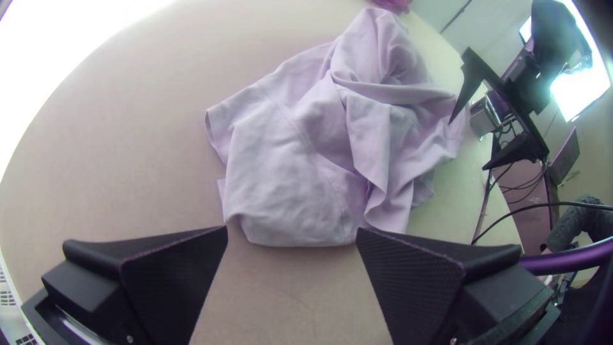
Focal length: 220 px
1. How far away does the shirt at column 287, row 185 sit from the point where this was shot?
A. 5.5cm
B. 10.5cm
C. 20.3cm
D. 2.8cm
C
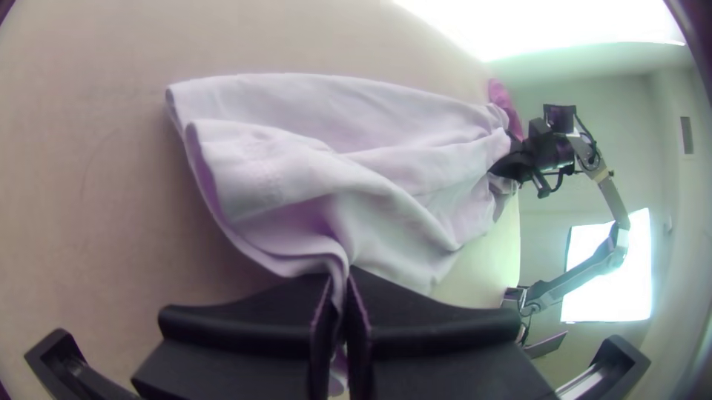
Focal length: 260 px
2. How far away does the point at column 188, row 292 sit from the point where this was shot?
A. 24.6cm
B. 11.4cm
B
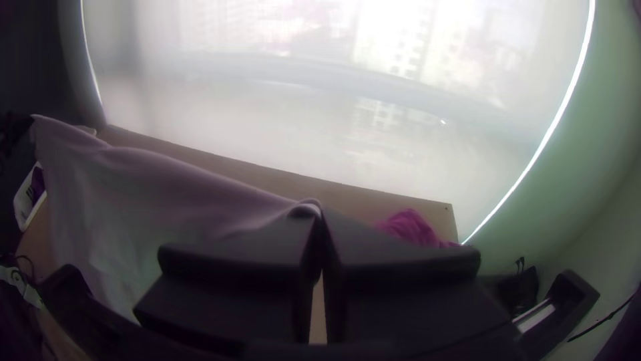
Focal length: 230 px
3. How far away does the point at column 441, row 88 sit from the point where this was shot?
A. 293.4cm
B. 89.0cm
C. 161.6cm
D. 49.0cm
D
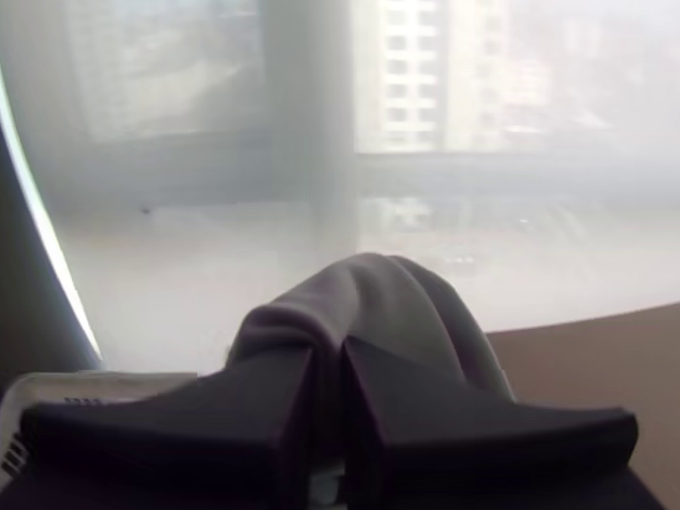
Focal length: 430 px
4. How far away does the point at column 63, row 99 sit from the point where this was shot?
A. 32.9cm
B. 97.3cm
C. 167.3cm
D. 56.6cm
D
